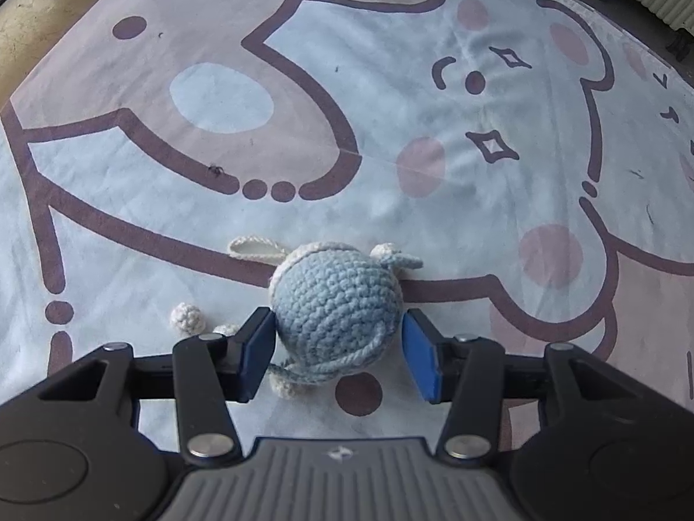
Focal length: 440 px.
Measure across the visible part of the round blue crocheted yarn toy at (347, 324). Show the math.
Physical size ~ 4.8 cm
Edges: (322, 242), (362, 371)
Size in pixels = sqrt((362 - 322)**2 + (371 - 242)**2) = 135 px
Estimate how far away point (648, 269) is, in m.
0.255
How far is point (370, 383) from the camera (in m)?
0.189
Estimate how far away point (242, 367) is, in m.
0.103
